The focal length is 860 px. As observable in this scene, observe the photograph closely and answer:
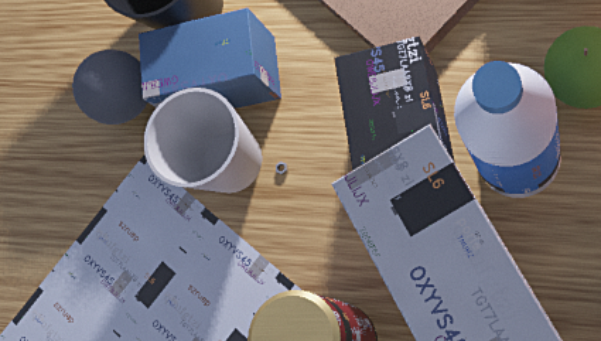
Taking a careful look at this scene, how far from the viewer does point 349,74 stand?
65.8 cm

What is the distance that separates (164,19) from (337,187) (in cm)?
37.1

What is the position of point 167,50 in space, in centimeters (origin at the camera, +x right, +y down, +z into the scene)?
(-11.1, -10.1, 73.1)

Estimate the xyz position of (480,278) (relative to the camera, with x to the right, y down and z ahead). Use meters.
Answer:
(0.080, 0.048, 0.383)

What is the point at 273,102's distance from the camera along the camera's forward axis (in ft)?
2.51

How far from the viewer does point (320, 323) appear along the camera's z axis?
0.58m

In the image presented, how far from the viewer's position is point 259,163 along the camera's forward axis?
2.454ft

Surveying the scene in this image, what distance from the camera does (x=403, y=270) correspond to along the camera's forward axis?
394 mm

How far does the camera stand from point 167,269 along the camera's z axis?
760 mm

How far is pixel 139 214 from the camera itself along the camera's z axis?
781mm

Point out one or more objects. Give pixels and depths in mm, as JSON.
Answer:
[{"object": "ball", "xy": [109, 87], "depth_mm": 747}, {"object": "cup", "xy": [201, 143], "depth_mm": 762}]

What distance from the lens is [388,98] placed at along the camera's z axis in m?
0.65
